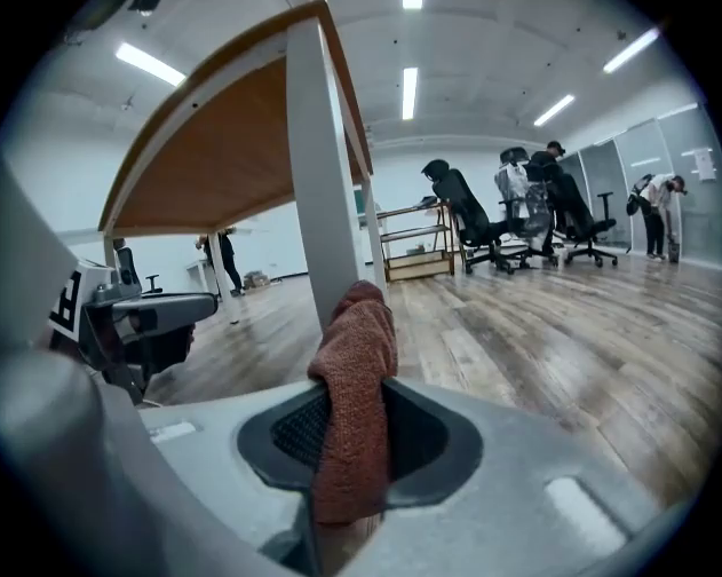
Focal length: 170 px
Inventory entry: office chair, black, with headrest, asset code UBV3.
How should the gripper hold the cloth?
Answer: Gently but firmly, without snagging it
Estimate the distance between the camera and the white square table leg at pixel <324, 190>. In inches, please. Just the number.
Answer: 5.8
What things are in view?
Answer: Table, cloth, office chairs, wooden shelf, people, ceiling lights
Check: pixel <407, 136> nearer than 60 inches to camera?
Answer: No.
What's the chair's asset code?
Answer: UBV3
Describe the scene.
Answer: A gripper holds a reddish-brown cloth in a bright room with a wood-look floor. A table with white legs rises above it on the left, and black office chairs and a wooden shelf unit stand further back. A few people are in the background, one of them bending over on the right.
